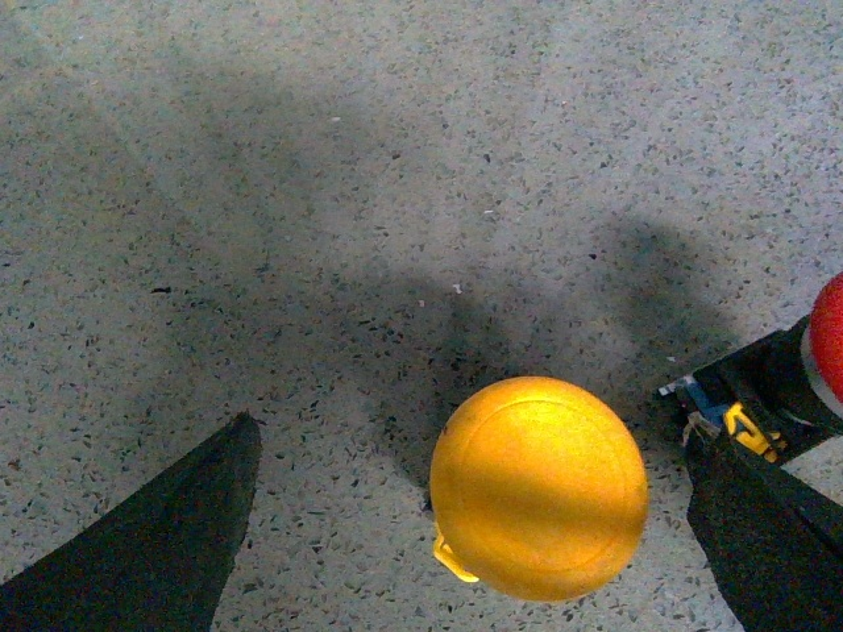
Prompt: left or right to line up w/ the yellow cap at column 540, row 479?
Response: Right

